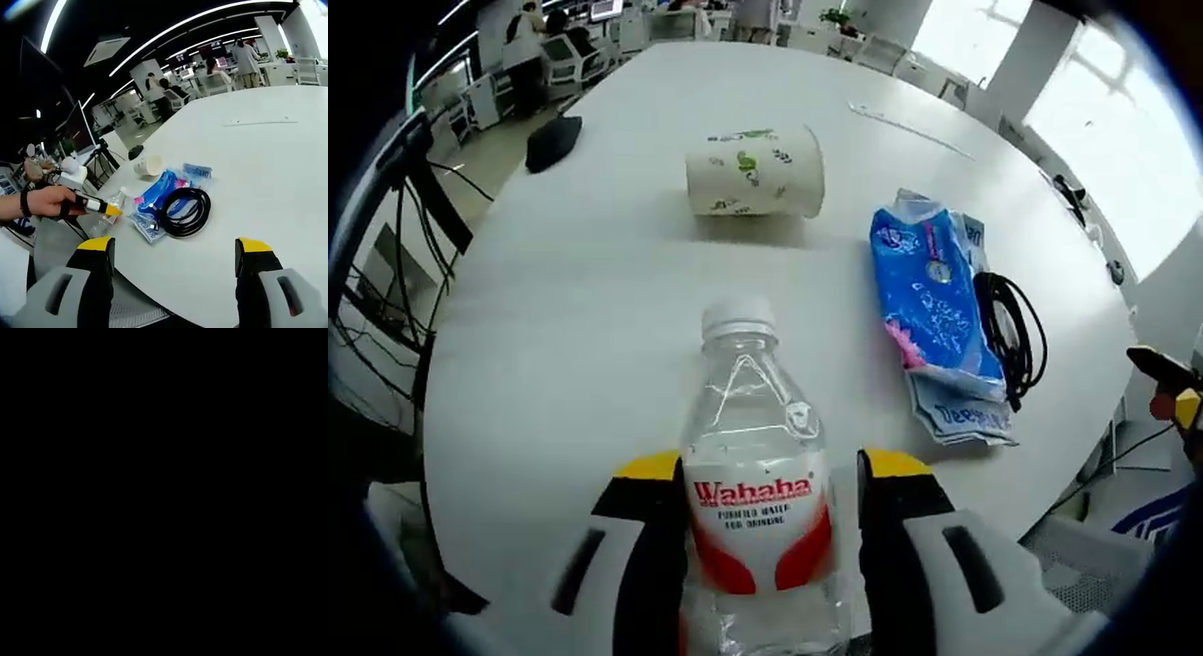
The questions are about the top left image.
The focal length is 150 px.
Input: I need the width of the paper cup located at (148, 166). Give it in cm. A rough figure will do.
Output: Approximately 6 cm
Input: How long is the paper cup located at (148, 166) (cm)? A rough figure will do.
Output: Approximately 9 cm
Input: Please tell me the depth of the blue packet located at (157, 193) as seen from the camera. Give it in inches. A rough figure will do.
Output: Approximately 13 in
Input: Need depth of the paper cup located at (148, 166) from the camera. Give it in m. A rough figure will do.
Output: Approximately 0.44 m
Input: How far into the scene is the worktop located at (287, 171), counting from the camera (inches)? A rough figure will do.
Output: Approximately 9 in
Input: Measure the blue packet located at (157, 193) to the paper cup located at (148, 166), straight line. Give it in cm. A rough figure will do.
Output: Approximately 13 cm
